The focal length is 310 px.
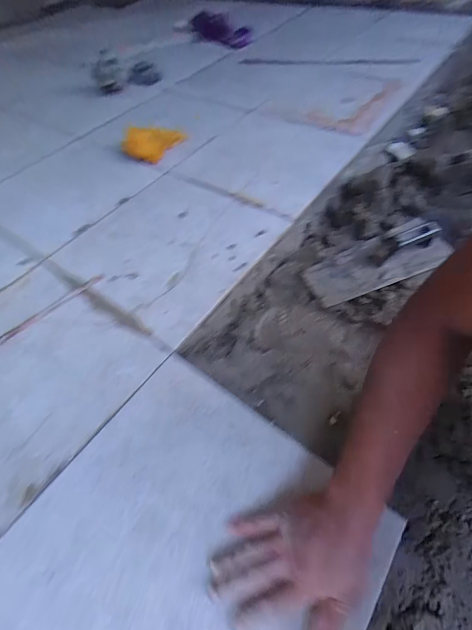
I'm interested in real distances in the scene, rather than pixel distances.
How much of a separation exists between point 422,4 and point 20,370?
2.08m

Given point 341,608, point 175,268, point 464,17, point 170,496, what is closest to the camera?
point 341,608

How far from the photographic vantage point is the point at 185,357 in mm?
529

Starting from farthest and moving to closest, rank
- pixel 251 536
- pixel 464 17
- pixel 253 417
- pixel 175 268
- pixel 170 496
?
1. pixel 464 17
2. pixel 175 268
3. pixel 253 417
4. pixel 170 496
5. pixel 251 536

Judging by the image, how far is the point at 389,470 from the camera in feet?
1.07

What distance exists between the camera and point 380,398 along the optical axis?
33.6cm

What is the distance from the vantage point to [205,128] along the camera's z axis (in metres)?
1.05

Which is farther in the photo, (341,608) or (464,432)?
(464,432)

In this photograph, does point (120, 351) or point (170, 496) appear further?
point (120, 351)

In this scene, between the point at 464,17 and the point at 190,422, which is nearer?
the point at 190,422

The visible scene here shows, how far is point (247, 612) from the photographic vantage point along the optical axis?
32.9cm

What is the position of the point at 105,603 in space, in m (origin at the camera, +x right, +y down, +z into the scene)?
(-0.151, 0.334, 0.360)

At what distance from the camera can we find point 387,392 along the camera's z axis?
332 millimetres

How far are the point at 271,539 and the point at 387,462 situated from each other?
156mm

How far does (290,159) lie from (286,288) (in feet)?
1.47

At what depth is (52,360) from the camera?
0.53m

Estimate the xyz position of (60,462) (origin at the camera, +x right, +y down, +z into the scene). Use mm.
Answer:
(-253, 211, 447)

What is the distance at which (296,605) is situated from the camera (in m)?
0.32

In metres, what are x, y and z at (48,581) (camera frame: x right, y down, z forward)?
(-0.226, 0.321, 0.374)

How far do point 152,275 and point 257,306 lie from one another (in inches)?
8.88

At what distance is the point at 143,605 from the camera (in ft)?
1.16

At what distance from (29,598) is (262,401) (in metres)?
0.36

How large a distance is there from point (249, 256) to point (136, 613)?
0.56 m
